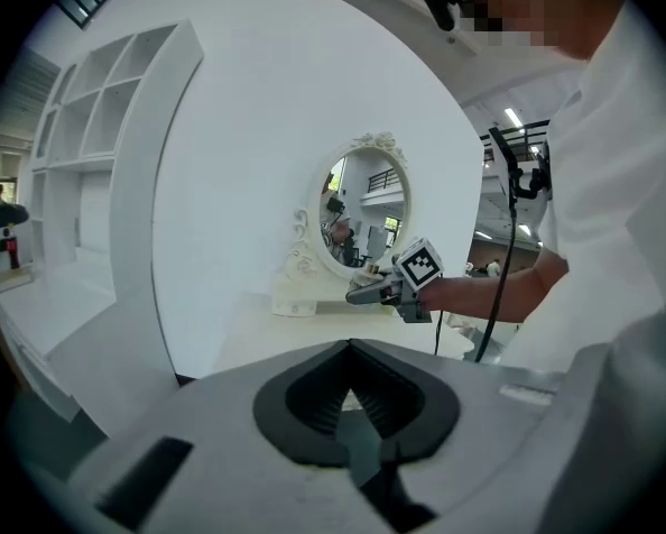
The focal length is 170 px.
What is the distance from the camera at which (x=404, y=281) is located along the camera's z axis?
295mm

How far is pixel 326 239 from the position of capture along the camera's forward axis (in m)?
0.789

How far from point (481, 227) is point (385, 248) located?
5622mm

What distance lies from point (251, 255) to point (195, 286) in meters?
0.347

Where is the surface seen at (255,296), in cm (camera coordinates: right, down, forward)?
(-38.7, 14.8, 80.0)

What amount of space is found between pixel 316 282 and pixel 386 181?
63.8 centimetres

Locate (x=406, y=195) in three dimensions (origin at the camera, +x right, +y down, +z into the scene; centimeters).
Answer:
(40.3, -39.4, 84.0)

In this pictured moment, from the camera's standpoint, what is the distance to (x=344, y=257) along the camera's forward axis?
2.798 feet

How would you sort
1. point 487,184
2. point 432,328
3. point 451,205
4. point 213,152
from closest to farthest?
1. point 213,152
2. point 432,328
3. point 451,205
4. point 487,184

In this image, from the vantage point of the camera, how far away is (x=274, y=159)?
0.664 metres

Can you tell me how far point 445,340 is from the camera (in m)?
0.710

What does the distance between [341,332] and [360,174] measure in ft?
2.469

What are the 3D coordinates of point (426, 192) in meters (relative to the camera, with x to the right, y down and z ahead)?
(0.554, -0.445, 0.870)

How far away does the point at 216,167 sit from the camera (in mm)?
620

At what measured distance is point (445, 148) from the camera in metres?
0.835

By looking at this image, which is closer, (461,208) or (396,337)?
(396,337)

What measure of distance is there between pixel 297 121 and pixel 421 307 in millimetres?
892

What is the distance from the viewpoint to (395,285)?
31.0 centimetres

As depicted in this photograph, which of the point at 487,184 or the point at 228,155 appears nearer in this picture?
the point at 228,155

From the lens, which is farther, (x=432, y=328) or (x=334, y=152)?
(x=432, y=328)

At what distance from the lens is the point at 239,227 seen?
2.329 ft

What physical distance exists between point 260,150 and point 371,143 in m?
0.520

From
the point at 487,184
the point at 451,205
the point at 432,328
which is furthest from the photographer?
the point at 487,184
